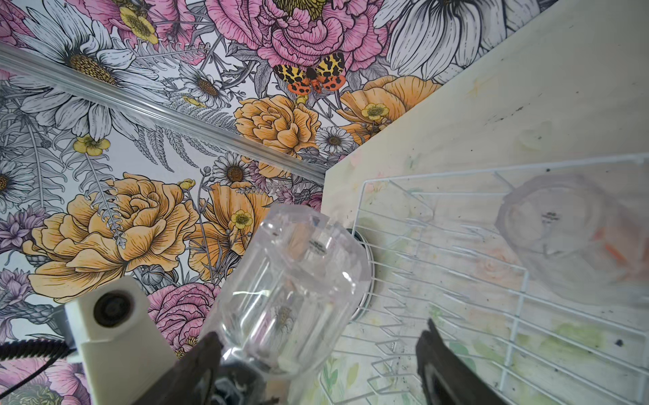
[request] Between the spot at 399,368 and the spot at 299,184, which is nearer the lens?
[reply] spot at 399,368
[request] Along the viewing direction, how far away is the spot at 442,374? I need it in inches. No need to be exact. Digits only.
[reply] 3
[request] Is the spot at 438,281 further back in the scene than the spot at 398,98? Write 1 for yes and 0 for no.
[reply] 0
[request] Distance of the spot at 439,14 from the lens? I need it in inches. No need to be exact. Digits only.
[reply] 14
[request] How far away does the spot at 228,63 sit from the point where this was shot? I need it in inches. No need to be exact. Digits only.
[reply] 20
